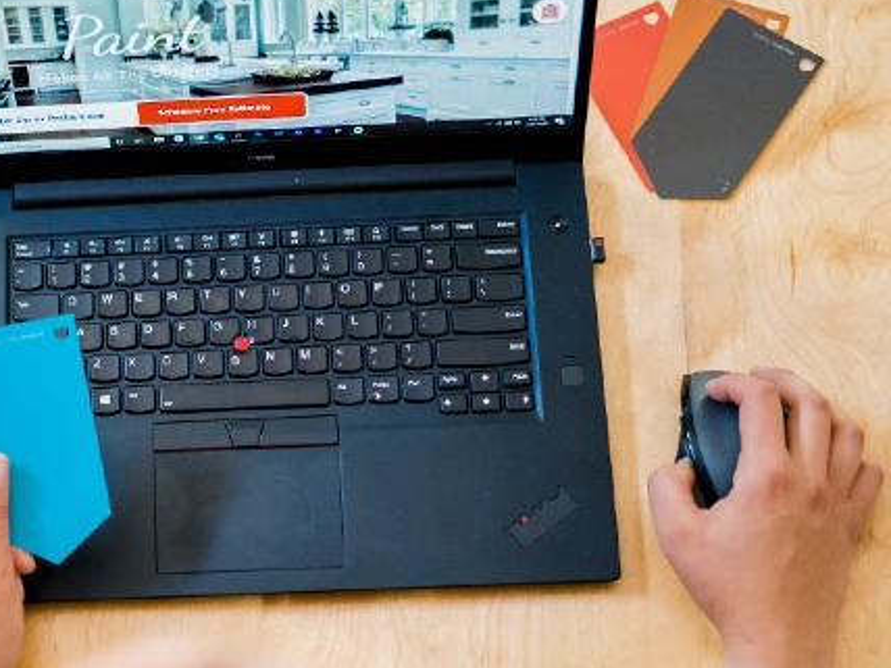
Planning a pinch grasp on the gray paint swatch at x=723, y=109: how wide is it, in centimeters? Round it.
6 centimeters
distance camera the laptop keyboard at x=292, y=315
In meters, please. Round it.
1.05 meters
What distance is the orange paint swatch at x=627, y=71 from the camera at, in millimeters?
1126 millimeters
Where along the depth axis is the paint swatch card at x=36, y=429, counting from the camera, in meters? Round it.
1.01 meters
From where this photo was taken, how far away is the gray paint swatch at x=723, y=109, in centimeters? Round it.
111 centimeters
